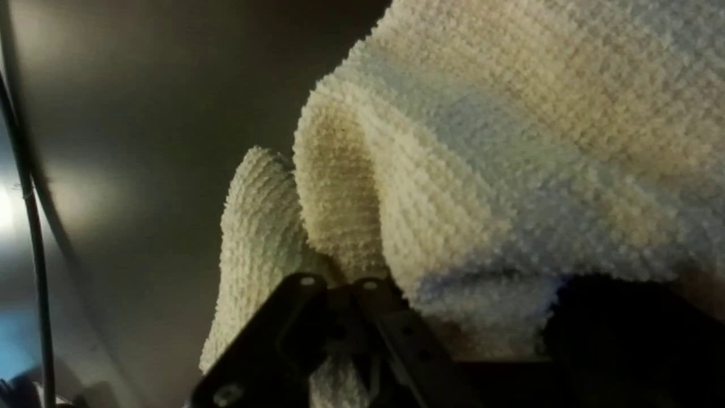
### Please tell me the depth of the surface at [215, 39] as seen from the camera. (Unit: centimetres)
22.1 cm

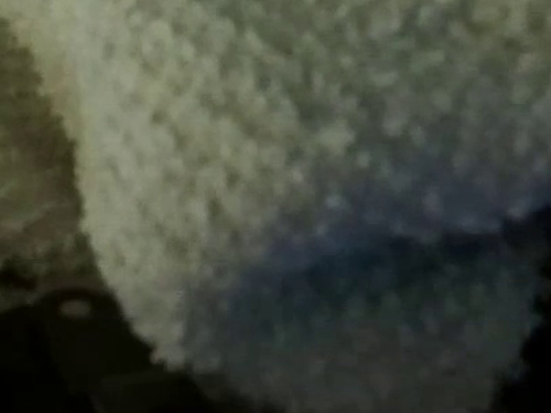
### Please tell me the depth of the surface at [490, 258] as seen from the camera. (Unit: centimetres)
12.9 cm

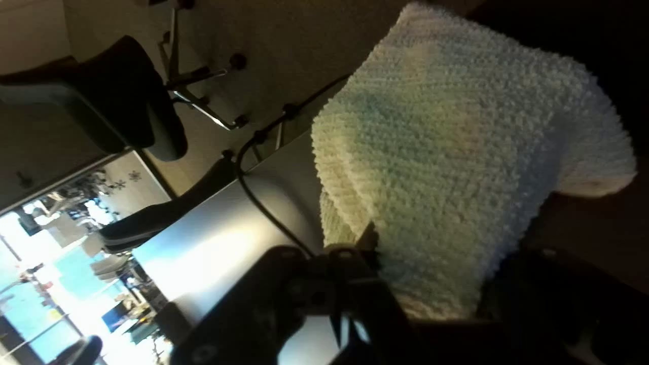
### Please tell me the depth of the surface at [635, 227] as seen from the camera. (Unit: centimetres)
20.2 cm

